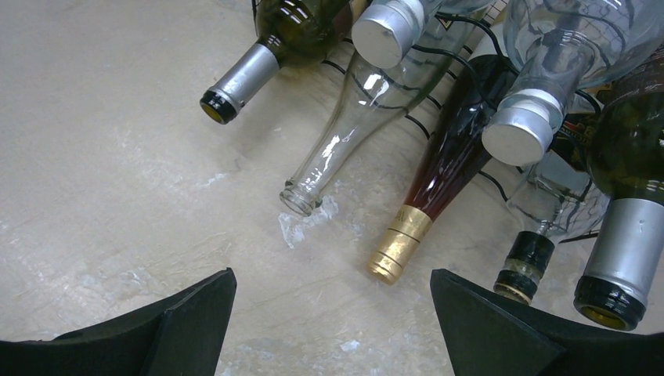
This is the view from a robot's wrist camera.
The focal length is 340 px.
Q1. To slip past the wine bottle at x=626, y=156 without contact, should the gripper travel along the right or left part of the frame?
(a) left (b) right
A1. a

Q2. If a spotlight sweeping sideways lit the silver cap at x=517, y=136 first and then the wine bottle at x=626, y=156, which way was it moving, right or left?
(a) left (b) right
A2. b

